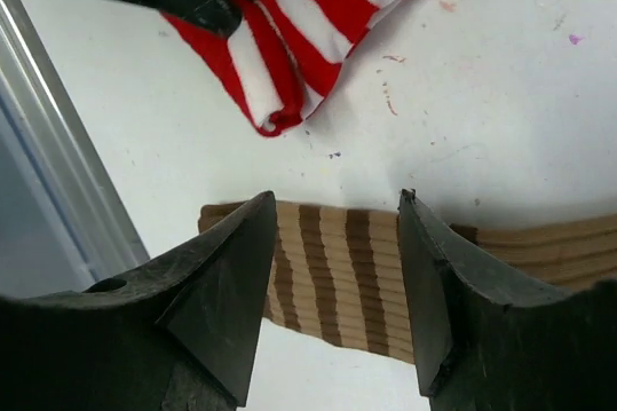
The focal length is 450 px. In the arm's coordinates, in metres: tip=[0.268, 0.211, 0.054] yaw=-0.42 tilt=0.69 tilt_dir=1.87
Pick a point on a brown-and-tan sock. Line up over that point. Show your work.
Brown-and-tan sock: pixel (335, 286)
Spot straight below the gripper: (390, 158)
Gap right in the image ≈ -0.023 m
Gap up in the image ≈ -0.068 m
Image right, in the arm's axes = (cos(yaw), sin(yaw)) = (cos(-0.42), sin(-0.42)) = (0.913, -0.408)
Image up, in the arm's axes = (-sin(yaw), cos(yaw)) = (0.408, 0.913)
Move = gap right × image right + gap up × image up = -0.023 × (0.913, -0.408) + (-0.068) × (0.408, 0.913) = (-0.049, -0.053) m
Target = tip + move = (0.268, 0.211) + (-0.049, -0.053) = (0.219, 0.158) m
Length of the move = √((-0.049)² + (-0.053)²) = 0.072 m
Lined up already (within 0.02 m)? 0.072 ≥ 0.02, so no
